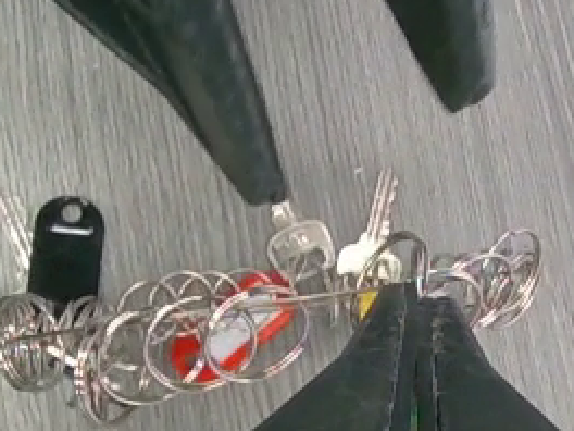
Q: Distance, pixel x=118, y=44 to pixel x=462, y=386 (mm)? Number only.
A: 104
Q: Relative to the camera, is pixel x=362, y=120 farther off than pixel x=462, y=386?
A: yes
Q: what's the real distance pixel x=1, y=53 to pixel x=198, y=279
Use mm. Number only.
A: 101
Q: Estimate the camera's range to pixel x=1, y=53. Use mm. Number only.
A: 305
Q: how far away is pixel x=540, y=244 from the camera in this shot
Use mm. Number only.
A: 341
Q: Compute the depth of pixel x=198, y=279 in camera coordinates. Use mm. Number only.
A: 305
Q: Roughly how far is pixel x=475, y=199 from pixel x=540, y=244 in the actual scene (mm)? Number only.
A: 34
Q: So how far away from us is pixel x=475, y=199 in this picture (mm)? Number only.
A: 341
